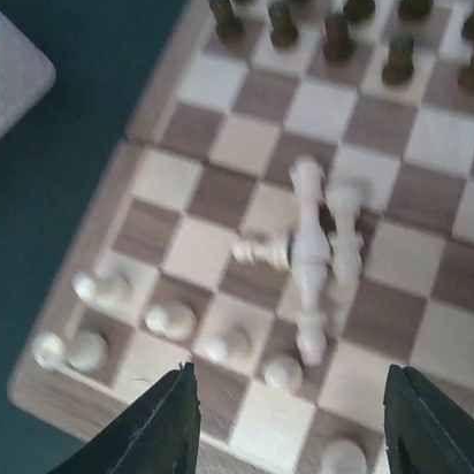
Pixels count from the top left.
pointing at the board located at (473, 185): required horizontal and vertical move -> right 83 mm / up 4 mm
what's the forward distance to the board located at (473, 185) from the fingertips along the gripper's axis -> 122 mm
